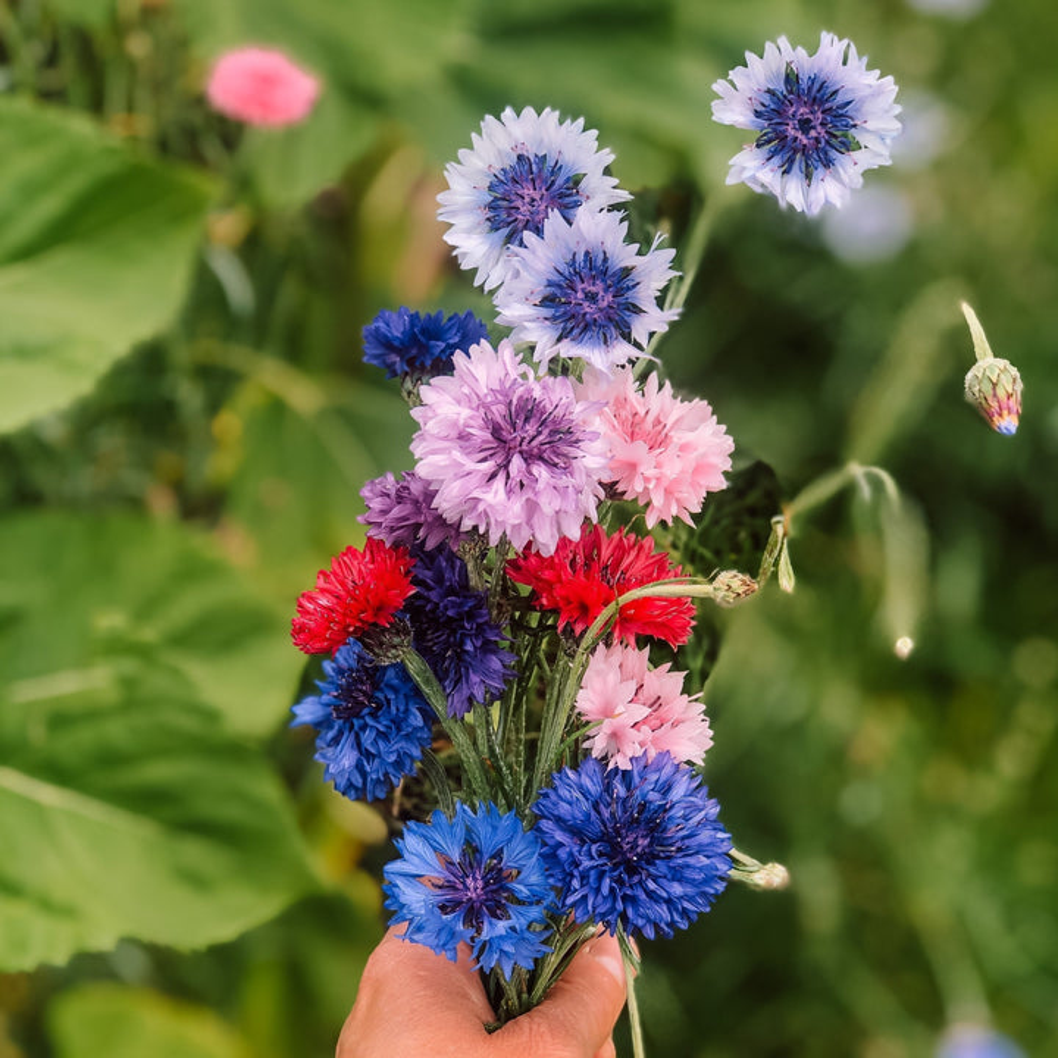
Operator: To grasp the bouquet of cornflowers, what opening width is needed in centimetres? No need to be exact.
Robot: roughly 10 centimetres
Operator: Could a parallel gripper set to 2.2 centimetres close around the purple cornflower located at 507,450? Answer yes or no.
Robot: no
Operator: To grasp the blue cornflower located at 634,844, what opening width is needed in centimetres? No need to be exact.
Robot: roughly 5 centimetres
Operator: How long is the red cornflower located at 603,582 from one end to the other in centimetres? No need to be exact.
Robot: roughly 5 centimetres
Operator: is the light blue cornflower located at 808,121 thinner than 7 centimetres across
Answer yes or no.
Robot: yes
